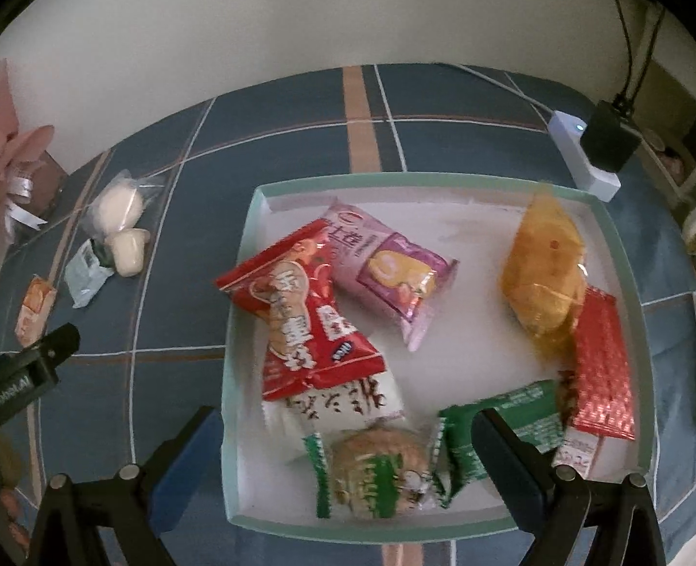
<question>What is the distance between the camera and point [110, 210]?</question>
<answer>~23.0 centimeters</answer>
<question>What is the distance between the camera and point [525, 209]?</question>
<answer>~21.3 centimeters</answer>
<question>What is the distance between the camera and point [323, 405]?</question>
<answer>~15.0 centimeters</answer>
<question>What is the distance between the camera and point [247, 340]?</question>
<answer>~17.8 centimeters</answer>
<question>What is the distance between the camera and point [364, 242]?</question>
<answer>~17.1 centimeters</answer>
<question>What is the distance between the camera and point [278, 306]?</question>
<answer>~14.5 centimeters</answer>
